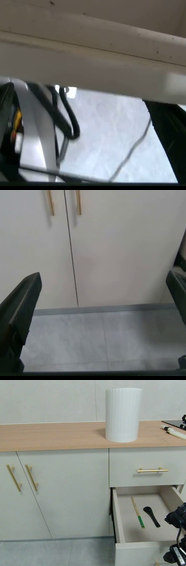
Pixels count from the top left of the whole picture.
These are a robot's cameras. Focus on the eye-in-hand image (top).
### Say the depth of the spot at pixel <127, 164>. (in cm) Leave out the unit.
87.6

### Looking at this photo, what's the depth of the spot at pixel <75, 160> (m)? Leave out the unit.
0.812

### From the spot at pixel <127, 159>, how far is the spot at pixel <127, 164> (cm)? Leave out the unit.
3.5

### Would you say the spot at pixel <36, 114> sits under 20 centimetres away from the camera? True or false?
False

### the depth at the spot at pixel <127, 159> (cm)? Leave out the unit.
85.8

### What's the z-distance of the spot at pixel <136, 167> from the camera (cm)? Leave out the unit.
90.2

